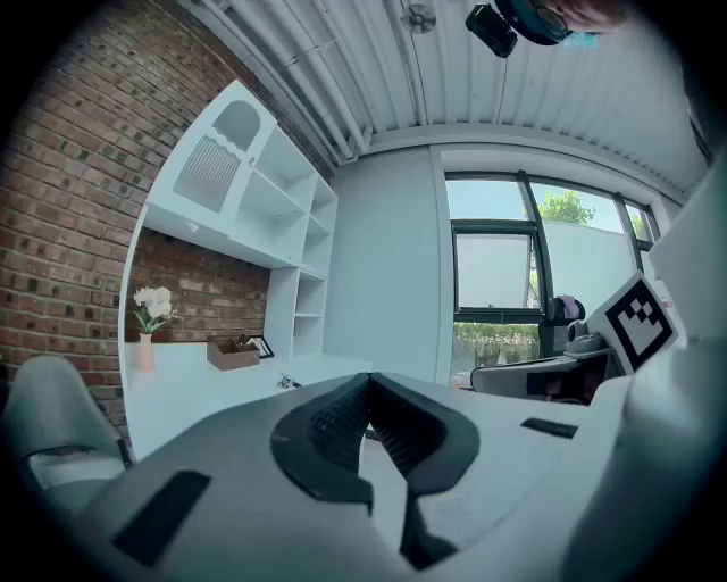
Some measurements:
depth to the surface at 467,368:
51.7 inches.
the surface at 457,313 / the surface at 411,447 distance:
59.3 inches.
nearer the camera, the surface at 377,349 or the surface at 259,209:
The surface at 259,209.
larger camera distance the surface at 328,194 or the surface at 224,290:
The surface at 328,194.
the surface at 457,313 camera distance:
53.3 inches.
